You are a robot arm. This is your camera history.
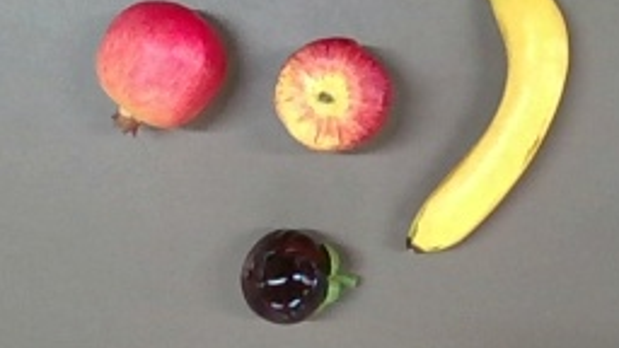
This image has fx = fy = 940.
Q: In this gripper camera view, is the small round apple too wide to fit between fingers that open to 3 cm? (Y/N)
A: Y
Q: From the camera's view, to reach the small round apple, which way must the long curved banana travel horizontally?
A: left
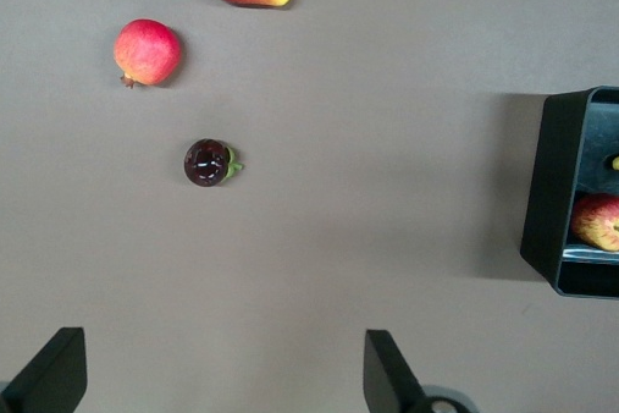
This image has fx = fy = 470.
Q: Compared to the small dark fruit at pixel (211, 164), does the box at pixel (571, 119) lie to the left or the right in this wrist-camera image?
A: right
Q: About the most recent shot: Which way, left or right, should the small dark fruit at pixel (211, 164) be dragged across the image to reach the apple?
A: right
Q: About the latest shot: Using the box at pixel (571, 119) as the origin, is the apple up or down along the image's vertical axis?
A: down
